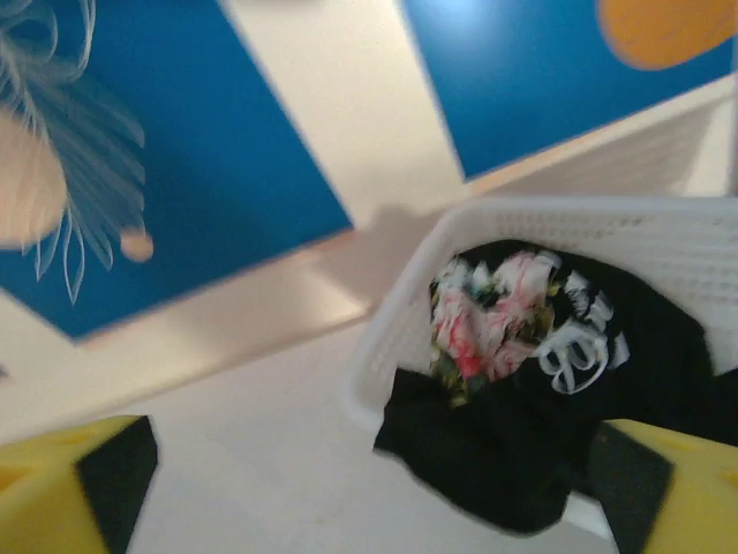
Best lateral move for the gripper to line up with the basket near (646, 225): right.
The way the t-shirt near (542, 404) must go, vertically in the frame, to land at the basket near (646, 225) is up.
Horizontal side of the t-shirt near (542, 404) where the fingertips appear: left
